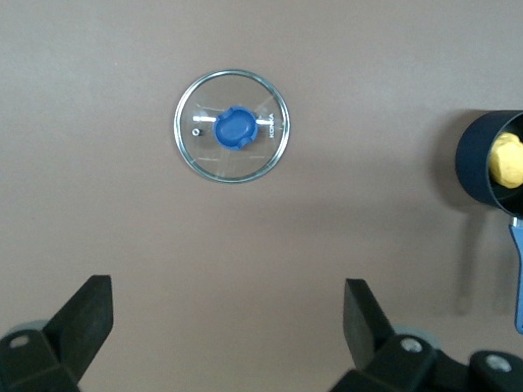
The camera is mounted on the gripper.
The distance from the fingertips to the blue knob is 40 centimetres.
